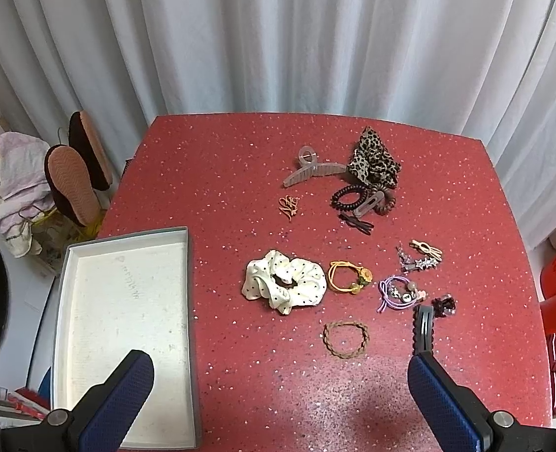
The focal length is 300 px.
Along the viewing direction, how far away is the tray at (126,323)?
That's 36.6 cm.
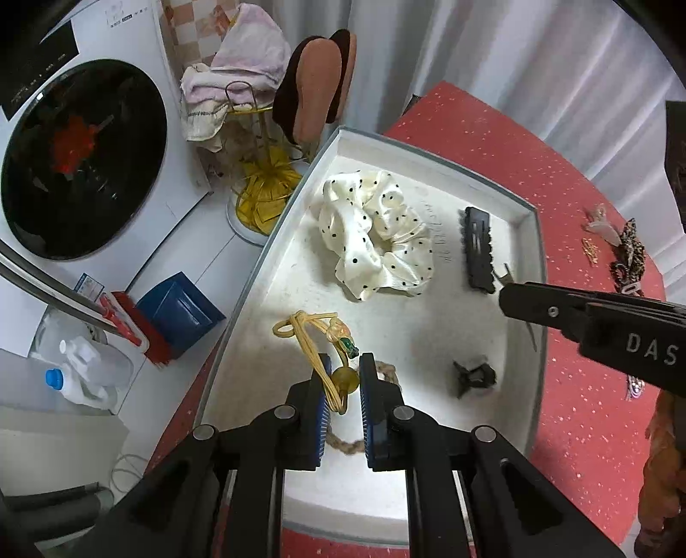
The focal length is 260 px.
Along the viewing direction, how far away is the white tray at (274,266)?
That's 17.8 cm.
